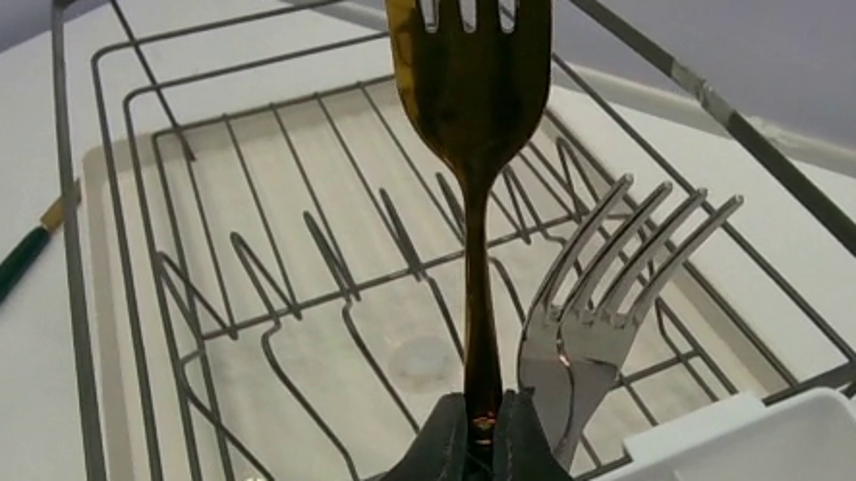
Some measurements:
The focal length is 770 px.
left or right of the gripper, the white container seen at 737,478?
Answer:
Right.
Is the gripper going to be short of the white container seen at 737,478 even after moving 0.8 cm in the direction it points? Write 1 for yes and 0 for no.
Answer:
1
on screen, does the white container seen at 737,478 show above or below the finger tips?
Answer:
Below.
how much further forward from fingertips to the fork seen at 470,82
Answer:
Roughly 2.1 cm.
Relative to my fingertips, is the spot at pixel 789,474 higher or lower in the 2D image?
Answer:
Lower.
